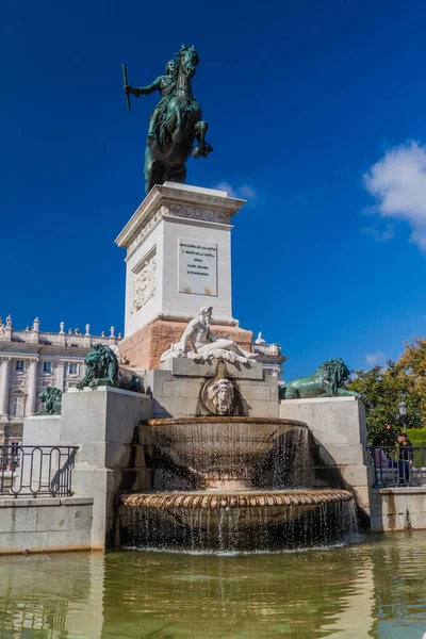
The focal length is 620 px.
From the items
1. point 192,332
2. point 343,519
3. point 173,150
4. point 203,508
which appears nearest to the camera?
point 203,508

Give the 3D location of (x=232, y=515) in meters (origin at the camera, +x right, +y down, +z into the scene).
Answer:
(0.27, 2.73, 8.65)

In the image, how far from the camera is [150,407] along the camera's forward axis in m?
11.5

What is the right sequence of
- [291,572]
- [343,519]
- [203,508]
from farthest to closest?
1. [343,519]
2. [203,508]
3. [291,572]

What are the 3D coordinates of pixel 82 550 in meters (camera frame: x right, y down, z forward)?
(-1.97, 3.48, 9.37)

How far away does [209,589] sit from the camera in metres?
6.33

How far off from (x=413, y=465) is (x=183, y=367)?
5.79m

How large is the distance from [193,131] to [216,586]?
11.7 meters

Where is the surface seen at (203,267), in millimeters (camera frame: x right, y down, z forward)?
(-207, -1179, 14180)

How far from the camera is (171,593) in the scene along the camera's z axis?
243 inches

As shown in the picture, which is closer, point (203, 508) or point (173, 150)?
point (203, 508)

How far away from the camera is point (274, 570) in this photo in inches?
289

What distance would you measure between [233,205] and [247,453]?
6.58 metres

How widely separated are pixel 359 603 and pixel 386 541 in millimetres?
4699

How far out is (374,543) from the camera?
970 cm

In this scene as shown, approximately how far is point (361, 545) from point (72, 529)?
437cm

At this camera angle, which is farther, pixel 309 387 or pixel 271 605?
pixel 309 387

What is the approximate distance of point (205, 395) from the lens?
39.2ft

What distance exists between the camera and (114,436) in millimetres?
10289

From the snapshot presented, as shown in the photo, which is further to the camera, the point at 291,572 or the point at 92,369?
the point at 92,369

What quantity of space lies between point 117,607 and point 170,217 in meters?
9.79

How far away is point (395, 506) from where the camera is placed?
1168 cm

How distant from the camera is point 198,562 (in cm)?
798
